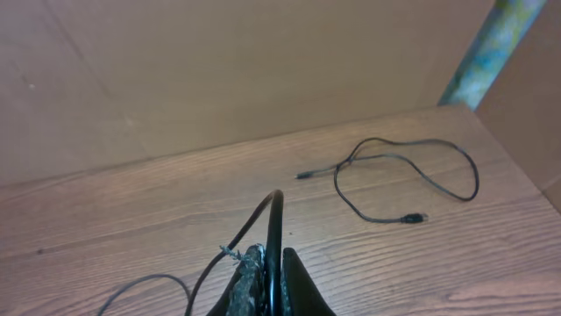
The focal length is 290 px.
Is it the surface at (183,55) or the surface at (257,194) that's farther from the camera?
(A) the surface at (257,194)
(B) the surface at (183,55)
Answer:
(A) the surface at (257,194)
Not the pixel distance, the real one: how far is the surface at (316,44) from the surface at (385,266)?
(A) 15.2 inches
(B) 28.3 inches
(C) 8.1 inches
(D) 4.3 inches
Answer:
(A) 15.2 inches
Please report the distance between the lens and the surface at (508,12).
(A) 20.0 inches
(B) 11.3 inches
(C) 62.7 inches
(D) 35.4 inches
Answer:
(A) 20.0 inches
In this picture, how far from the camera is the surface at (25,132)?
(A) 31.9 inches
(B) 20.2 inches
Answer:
(B) 20.2 inches
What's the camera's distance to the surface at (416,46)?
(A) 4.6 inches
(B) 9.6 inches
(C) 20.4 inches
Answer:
(C) 20.4 inches
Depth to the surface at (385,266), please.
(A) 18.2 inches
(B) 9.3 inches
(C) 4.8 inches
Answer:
(A) 18.2 inches
